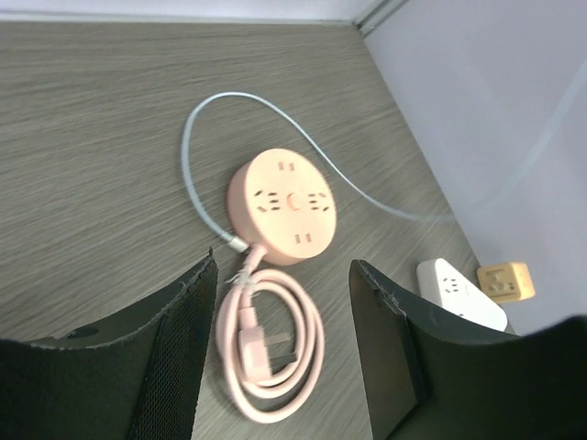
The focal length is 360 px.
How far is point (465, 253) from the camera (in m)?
0.557
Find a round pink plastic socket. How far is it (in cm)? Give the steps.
Position in the image: (282, 205)
Opposite edges: (247, 163), (319, 254)
Size in the image = sqrt((319 - 247)**2 + (254 - 163)**2) = 116 px
Actual size ~ 9.7 cm
Depth = focal length * actual size / size in the image = 360 * 9.7 / 116 = 30.1 cm
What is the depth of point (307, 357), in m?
0.295
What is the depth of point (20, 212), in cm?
20.7
